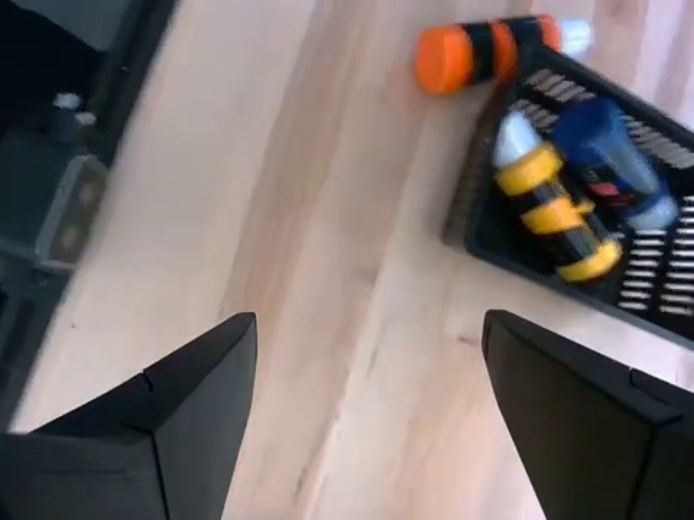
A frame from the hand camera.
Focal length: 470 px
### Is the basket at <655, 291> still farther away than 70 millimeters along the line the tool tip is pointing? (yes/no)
Yes.

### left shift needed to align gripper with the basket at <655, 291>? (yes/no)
No.

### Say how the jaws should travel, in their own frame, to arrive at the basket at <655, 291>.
Right: 177 millimeters / down: 59 millimeters / forward: 156 millimeters.

